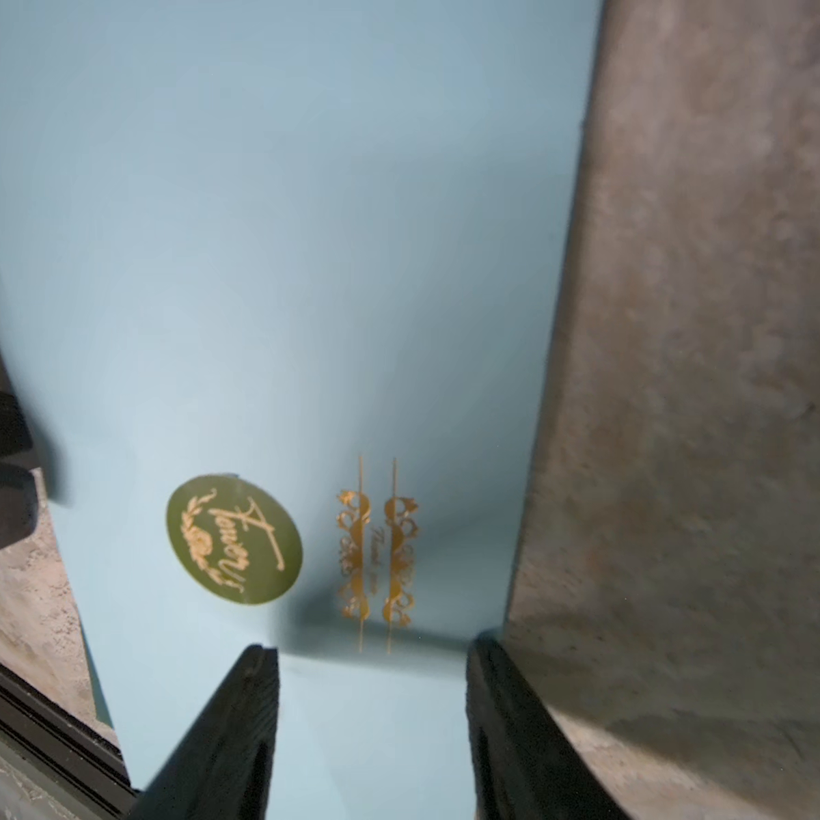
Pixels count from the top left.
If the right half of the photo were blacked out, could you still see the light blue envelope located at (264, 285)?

yes

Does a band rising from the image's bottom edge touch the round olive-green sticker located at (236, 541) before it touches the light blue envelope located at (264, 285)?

yes

